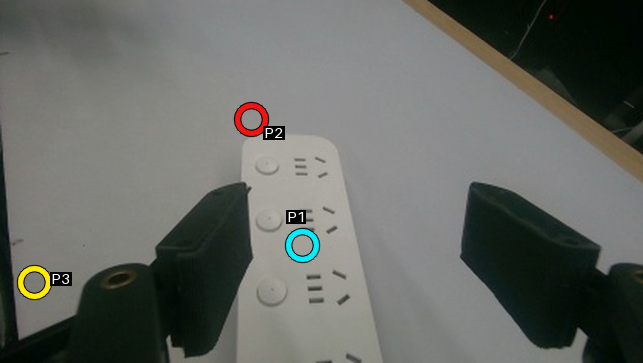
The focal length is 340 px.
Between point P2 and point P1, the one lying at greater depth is point P2.
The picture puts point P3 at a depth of 0.18 m.
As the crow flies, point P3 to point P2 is 0.19 m.
